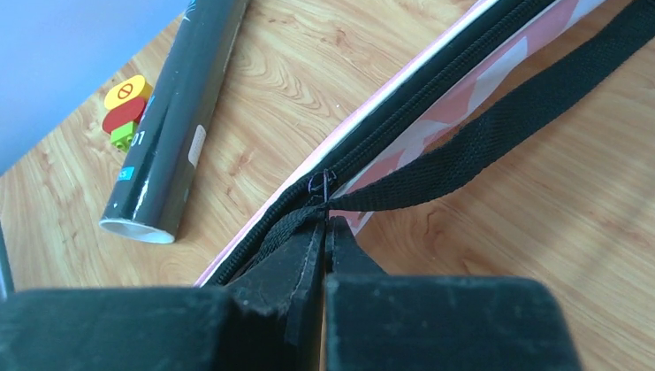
(1) Need the camera-distance difference: the point at (230, 72) minus the black zip @ (431, 88). Use a full sentence.
Solution: Relative to the camera, the point at (230, 72) is deeper than the black zip @ (431, 88) by 12.8 inches.
(2) Which one is more in the foreground, the point at (265, 279) or the point at (175, 120)? Use a full sentence.
Solution: Checking the point at (265, 279) against the point at (175, 120), the one with less depth is the point at (265, 279).
(3) Tell me how far into the scene the point at (354, 158) sits, measured from the camera. Use a full sentence.
Solution: Measured from the camera, the point at (354, 158) is 5.6 inches away.
(4) Which one's nearer, the point at (652, 235) or the point at (519, 305)? Use a full sentence.
Solution: The point at (652, 235) and the point at (519, 305) differ in depth, and the closer of them is the point at (519, 305).
(5) Depth of the point at (312, 143) from the viewer? Use a full sentence.
Solution: The distance from the camera to the point at (312, 143) is 14.7 inches.
